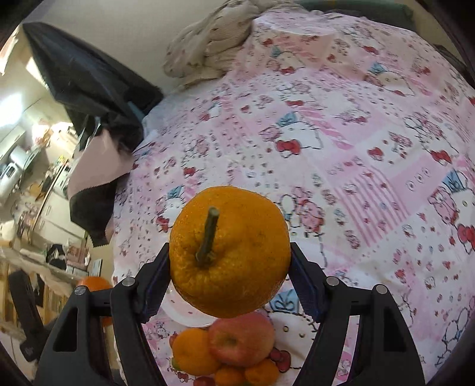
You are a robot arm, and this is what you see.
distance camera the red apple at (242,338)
I'd estimate 6.2 inches.
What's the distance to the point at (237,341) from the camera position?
6.3 inches, roughly.
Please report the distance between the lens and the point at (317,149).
Estimated at 11.4 inches.
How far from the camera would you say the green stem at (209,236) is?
2.7 inches.
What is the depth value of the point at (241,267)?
Close to 2.9 inches.
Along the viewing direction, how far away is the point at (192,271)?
3.0 inches.
